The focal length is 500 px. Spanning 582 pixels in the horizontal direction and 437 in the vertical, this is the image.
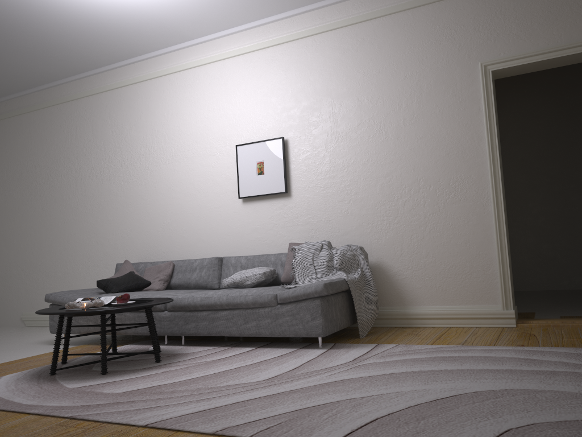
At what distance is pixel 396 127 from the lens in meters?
4.67

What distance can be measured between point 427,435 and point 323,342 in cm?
219

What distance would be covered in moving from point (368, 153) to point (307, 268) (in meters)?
1.26

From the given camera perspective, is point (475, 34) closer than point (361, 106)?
Yes

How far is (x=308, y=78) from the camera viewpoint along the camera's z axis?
16.7 ft

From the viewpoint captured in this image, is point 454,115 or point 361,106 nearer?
point 454,115

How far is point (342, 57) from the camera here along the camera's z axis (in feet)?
16.2

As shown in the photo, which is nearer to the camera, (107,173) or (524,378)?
(524,378)

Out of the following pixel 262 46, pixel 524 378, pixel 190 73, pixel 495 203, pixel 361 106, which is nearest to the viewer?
pixel 524 378

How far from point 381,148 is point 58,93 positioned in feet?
15.0

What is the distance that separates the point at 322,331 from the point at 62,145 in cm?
481

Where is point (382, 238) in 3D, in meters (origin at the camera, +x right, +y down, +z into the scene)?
(0.67, 0.18, 4.70)

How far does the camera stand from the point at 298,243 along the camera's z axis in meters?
4.63

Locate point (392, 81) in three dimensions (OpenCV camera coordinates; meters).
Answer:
(0.76, -1.28, 4.71)

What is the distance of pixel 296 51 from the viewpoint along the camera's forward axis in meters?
5.16

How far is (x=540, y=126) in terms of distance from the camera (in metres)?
7.23

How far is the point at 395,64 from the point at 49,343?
4.39m

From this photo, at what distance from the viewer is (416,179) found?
4574mm

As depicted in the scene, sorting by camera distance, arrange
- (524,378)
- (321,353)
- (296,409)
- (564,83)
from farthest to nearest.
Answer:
1. (564,83)
2. (321,353)
3. (524,378)
4. (296,409)

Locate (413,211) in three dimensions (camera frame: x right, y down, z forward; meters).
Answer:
(0.93, -0.07, 4.58)

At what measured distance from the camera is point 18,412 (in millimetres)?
2590

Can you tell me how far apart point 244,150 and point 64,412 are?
3.32m

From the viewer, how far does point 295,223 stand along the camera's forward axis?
5095 millimetres
